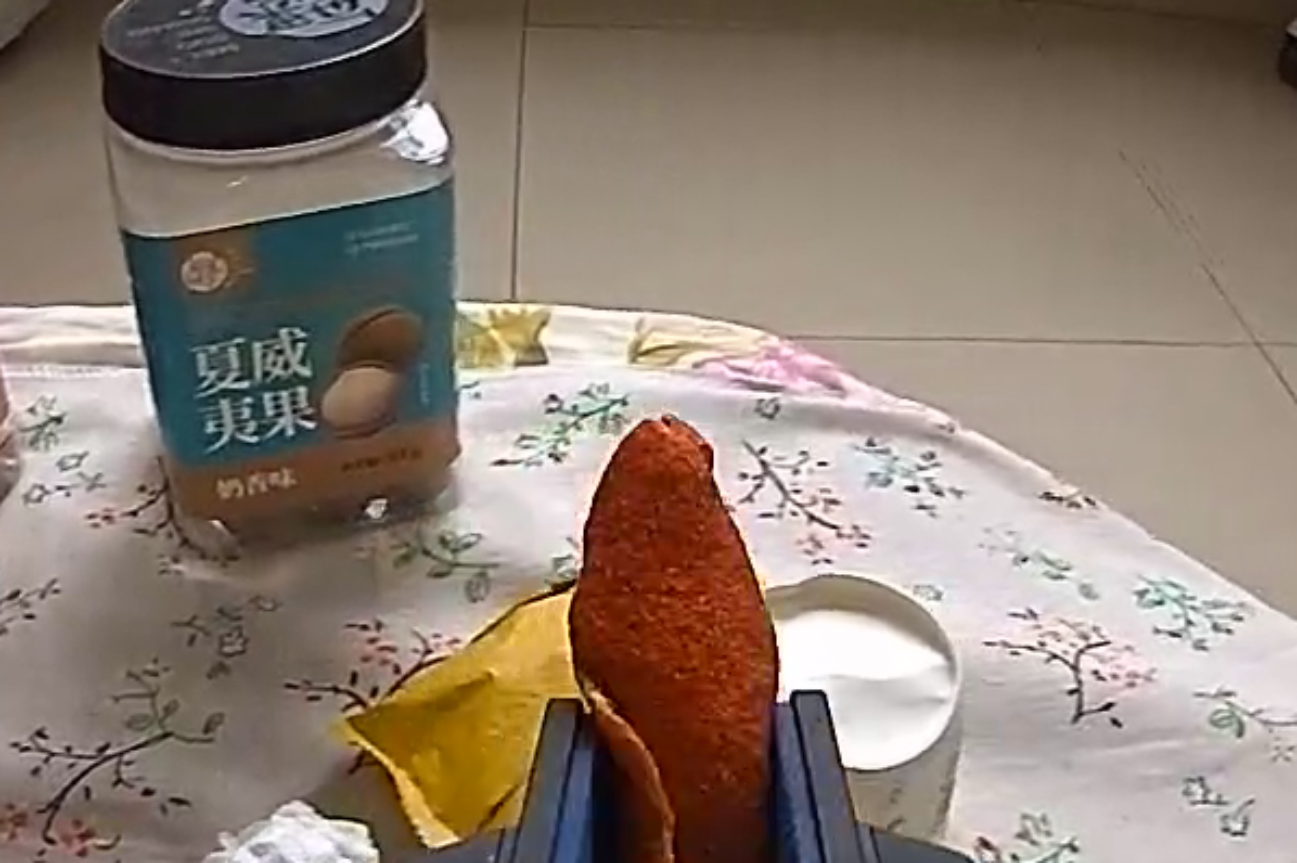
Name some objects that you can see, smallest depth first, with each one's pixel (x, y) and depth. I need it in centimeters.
1. white cup: [885, 668], 28.1 cm
2. yellow wrapper: [456, 740], 32.8 cm

